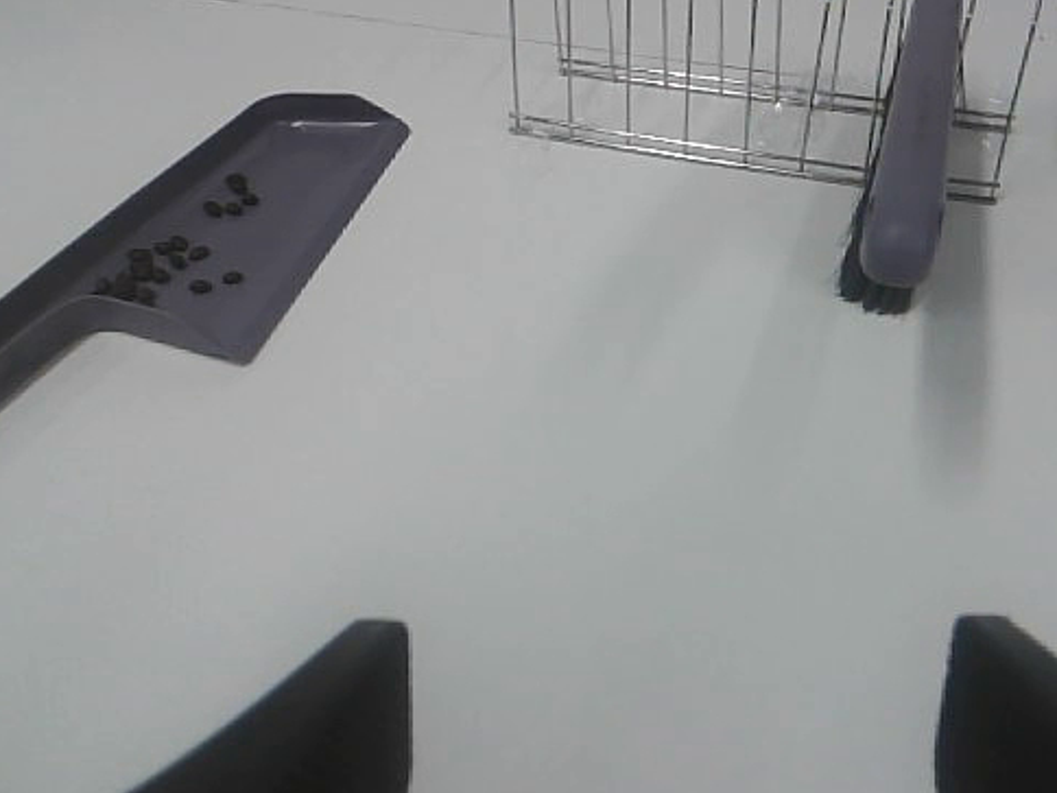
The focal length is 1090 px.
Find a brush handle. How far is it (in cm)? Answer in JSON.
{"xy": [905, 206], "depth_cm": 41.0}
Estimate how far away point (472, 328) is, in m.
0.553
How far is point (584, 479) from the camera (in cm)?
48.3
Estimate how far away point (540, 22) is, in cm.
77.9
